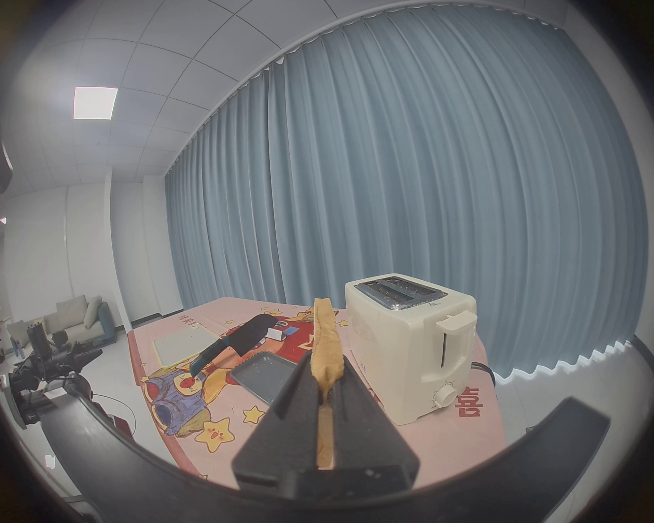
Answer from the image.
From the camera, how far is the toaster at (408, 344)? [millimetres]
Roughly 163mm.
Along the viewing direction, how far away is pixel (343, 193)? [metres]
Pixel (343, 193) sits about 1.073m away.
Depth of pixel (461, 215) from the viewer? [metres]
Depth: 0.780m.
